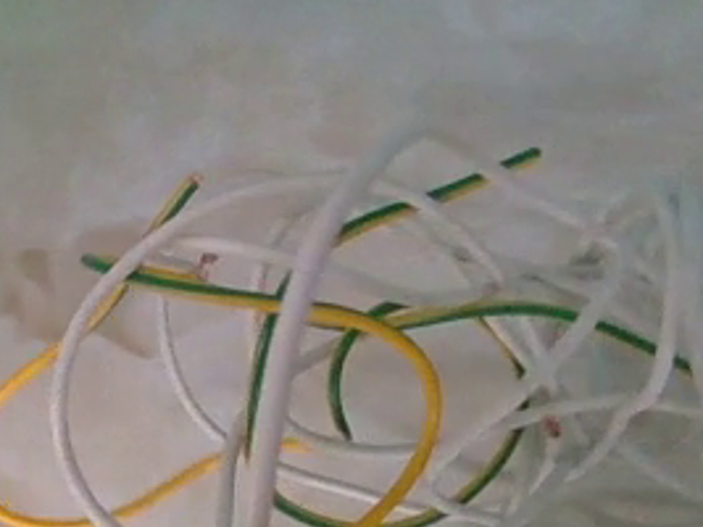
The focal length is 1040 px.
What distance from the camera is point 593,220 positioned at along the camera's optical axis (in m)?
0.169

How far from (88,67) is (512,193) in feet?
0.353

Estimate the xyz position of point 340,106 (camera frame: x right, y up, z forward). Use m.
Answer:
(-0.002, 0.030, 0.198)

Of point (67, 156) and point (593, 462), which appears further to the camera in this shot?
point (67, 156)

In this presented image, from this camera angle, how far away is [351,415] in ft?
0.591

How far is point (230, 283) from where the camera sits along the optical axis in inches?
7.83

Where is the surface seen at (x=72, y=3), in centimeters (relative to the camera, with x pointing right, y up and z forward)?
(-6.6, 6.1, 23.9)

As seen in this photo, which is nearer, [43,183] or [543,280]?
[543,280]

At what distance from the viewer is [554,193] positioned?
0.175 m

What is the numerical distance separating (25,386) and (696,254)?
0.443 feet

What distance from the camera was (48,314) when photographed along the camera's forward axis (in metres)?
0.218

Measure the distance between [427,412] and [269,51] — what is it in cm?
8.6

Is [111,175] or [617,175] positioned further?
[111,175]

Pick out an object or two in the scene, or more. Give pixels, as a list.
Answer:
- cables (427, 407)

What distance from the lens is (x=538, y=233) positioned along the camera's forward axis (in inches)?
6.87

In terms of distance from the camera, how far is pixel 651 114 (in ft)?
0.562

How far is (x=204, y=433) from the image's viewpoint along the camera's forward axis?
0.193 metres
